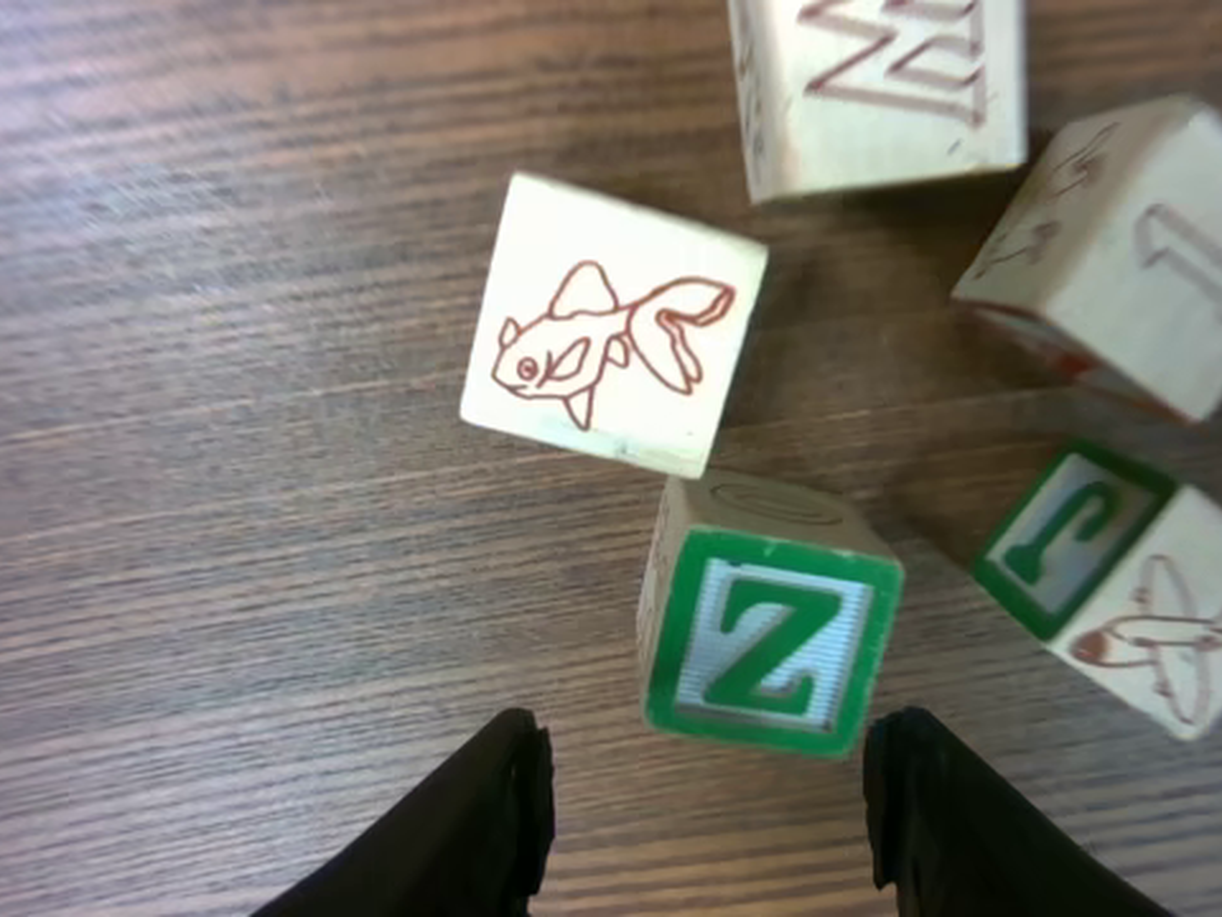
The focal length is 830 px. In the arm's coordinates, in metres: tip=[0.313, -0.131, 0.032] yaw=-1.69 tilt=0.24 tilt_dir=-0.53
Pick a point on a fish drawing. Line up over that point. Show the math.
Fish drawing: pixel (594, 329)
Spot straight below the gripper: (706, 679)
Error right in the picture ≈ -0.013 m
Error up in the picture ≈ 0.047 m
Picture right, in the arm's axes = (cos(yaw), sin(yaw)) = (cos(-1.69), sin(-1.69)) = (-0.119, -0.993)
Picture up, in the arm's axes = (-sin(yaw), cos(yaw)) = (0.993, -0.119)
Move = error right × picture right + error up × picture up = -0.013 × (-0.119, -0.993) + 0.047 × (0.993, -0.119) = (0.048, 0.007) m
Goal = tip + move = (0.313, -0.131) + (0.048, 0.007) = (0.361, -0.124) m
Distance to move = √(0.048² + 0.007²) = 0.049 m
Lined up already (within 0.02 m)? 0.049 ≥ 0.02, so no
